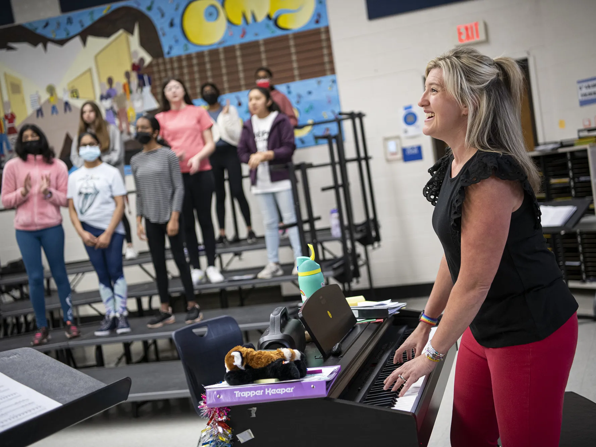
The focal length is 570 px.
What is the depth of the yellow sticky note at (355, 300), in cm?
211.7
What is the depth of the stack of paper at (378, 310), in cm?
197.9
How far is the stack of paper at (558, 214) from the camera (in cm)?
406.6
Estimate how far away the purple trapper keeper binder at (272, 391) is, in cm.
132.6
